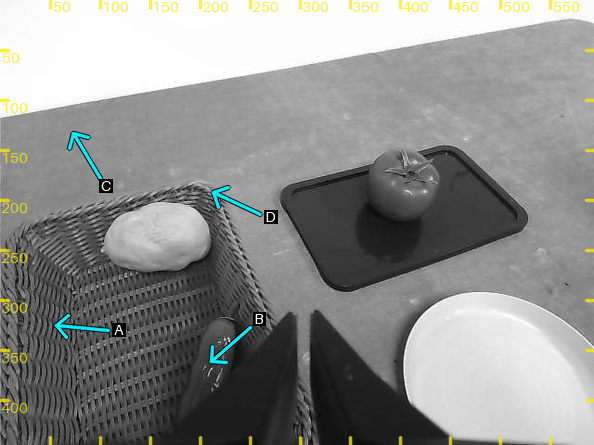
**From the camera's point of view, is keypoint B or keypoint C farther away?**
Keypoint C

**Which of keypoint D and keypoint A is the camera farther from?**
Keypoint D

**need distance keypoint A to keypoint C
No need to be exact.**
~33cm

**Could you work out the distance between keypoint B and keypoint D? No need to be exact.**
~17cm

